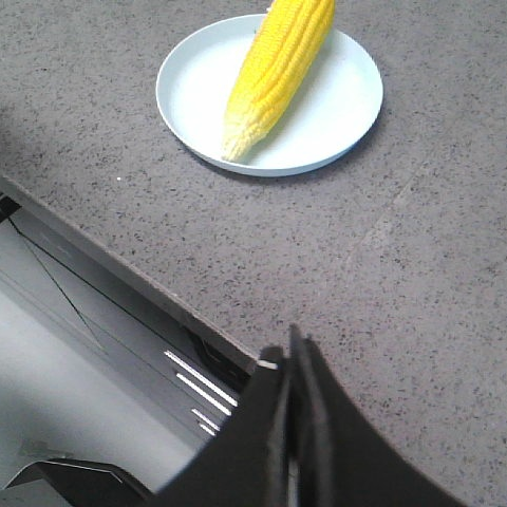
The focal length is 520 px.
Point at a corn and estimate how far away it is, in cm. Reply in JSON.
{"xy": [294, 29], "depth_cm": 41.1}
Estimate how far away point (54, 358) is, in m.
1.197
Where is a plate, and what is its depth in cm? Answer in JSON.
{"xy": [334, 108], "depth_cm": 44.0}
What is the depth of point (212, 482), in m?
0.066
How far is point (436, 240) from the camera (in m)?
0.372
